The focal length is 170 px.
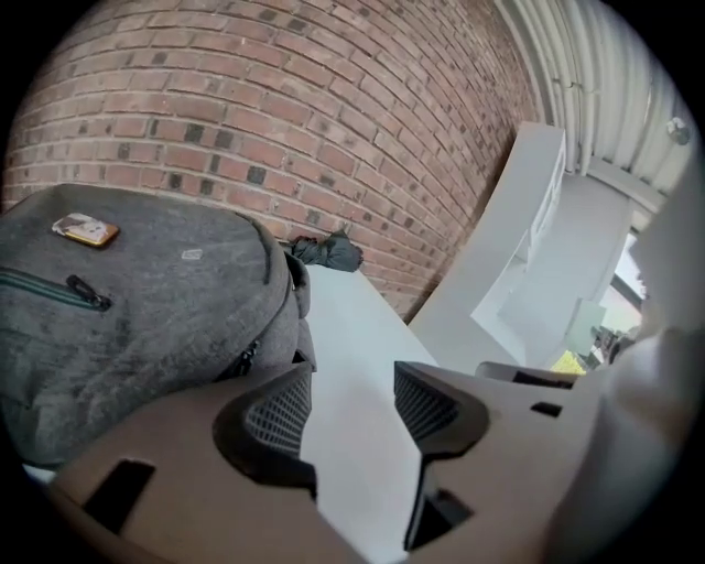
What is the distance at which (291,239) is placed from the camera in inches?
18.19

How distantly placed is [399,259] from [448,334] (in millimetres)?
502

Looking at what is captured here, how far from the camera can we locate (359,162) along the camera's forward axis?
412 millimetres

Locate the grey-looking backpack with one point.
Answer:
[133, 296]

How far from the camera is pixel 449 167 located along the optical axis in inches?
21.24

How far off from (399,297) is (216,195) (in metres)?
0.879

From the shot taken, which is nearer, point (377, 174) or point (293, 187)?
point (293, 187)

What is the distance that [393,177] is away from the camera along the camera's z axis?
1.576ft

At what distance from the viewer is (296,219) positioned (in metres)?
0.436

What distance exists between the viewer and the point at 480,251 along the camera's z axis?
707 mm

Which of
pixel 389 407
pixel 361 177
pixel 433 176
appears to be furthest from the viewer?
pixel 433 176

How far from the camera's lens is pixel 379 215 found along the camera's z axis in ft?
1.779

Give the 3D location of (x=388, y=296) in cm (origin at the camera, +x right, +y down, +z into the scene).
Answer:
(18.9, 7.6, 83.7)

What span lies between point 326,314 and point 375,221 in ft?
1.251

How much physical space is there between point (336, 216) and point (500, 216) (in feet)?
2.647

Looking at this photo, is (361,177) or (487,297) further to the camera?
(487,297)

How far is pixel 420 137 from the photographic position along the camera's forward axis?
424 mm

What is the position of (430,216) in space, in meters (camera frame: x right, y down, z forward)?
(0.336, -0.281, 0.645)
